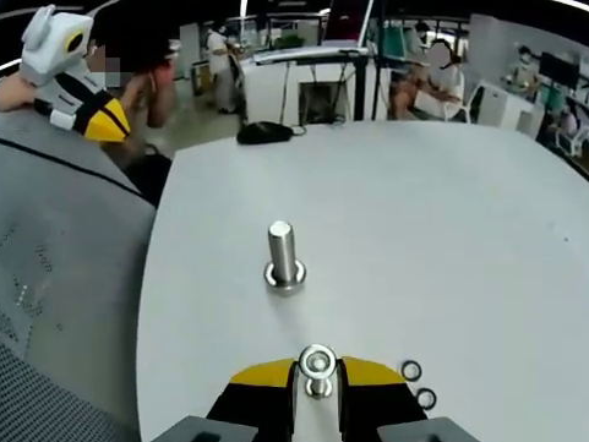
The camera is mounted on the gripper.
which nearer the spot at pixel <337, 32> or the white table at <484, 257>	white table at <484, 257>
est. distance the spot at pixel <339, 305> to the spot at pixel <386, 107> (centimeters)	240
closest to lens, the small bolt at <317, 367> or the threaded stud at <284, 256>	small bolt
